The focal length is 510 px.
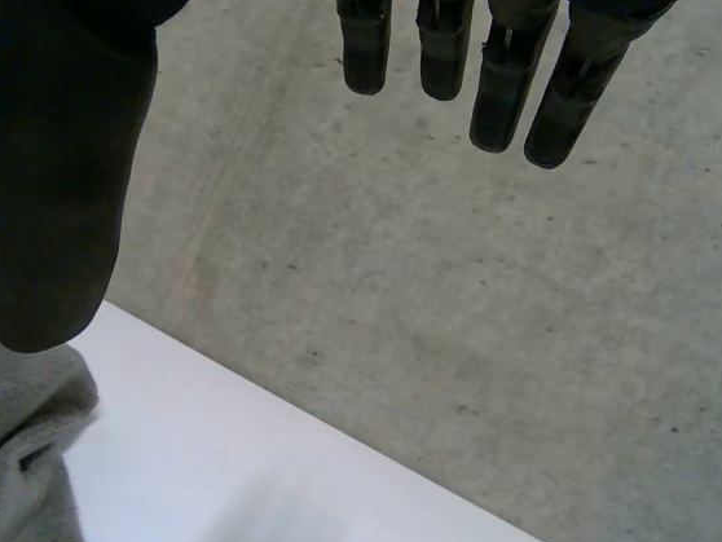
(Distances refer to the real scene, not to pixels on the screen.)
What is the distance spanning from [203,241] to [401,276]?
26.8cm

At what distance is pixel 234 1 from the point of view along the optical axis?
633mm

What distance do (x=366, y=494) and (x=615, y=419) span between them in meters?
0.32

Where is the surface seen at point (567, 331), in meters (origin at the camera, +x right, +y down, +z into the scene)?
(0.251, 0.074, 0.627)

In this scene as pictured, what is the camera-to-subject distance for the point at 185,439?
539mm

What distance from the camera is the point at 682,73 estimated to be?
1.886 ft

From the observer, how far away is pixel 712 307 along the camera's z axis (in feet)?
1.97

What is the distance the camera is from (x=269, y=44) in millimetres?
634

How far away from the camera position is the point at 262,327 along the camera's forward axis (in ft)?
2.23

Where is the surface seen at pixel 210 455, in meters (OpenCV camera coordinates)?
(-0.161, 0.197, 0.536)

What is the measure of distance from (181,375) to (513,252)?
1.429 feet

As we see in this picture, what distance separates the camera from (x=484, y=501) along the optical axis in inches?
26.27

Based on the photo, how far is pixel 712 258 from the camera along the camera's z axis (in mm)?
594

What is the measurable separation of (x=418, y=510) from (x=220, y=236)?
0.42 m

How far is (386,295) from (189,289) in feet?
0.88

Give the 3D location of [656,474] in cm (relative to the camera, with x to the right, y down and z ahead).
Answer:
(36.4, 25.0, 63.4)

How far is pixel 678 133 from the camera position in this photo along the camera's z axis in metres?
0.58

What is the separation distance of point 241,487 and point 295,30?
534 mm
